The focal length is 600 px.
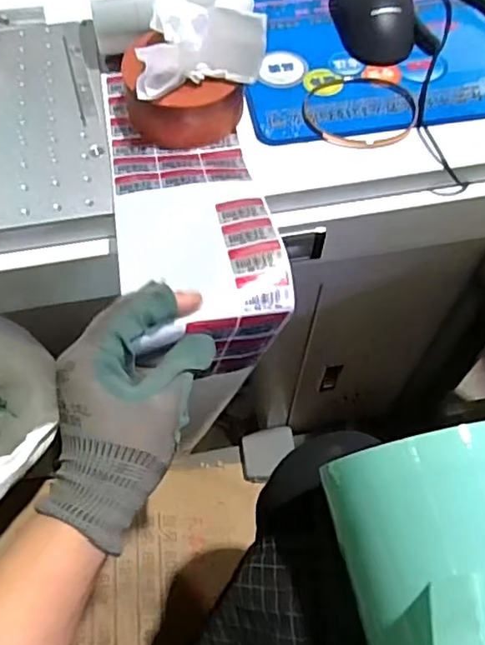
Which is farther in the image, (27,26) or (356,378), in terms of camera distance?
(356,378)

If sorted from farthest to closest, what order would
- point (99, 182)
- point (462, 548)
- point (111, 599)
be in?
point (111, 599), point (99, 182), point (462, 548)

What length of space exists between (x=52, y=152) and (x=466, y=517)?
0.398 meters

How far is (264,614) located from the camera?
1.411 feet

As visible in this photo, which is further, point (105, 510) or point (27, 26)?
point (27, 26)

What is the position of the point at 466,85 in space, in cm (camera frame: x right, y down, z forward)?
(19.3, -20.7, 53.4)

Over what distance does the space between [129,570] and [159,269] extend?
60.7cm

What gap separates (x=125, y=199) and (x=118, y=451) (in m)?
0.204

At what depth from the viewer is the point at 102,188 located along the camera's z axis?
1.521 feet

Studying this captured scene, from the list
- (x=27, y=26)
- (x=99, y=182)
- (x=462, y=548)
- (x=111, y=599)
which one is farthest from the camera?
(x=111, y=599)

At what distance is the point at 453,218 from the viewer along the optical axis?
52.5 cm

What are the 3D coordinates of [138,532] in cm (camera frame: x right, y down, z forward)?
(-15.3, 30.9, 86.6)

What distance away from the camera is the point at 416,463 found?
1.118 feet

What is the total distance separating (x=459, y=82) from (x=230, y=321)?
0.328 m

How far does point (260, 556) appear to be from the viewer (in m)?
0.445

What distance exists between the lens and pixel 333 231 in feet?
1.664

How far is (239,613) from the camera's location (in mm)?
458

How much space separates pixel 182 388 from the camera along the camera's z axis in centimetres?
35.3

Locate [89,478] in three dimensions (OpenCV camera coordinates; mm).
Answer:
(-84, 86, 323)

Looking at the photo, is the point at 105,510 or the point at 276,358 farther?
the point at 276,358

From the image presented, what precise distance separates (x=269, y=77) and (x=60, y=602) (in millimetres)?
445

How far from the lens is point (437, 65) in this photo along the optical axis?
0.546 m

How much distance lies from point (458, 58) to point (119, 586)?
0.769 metres
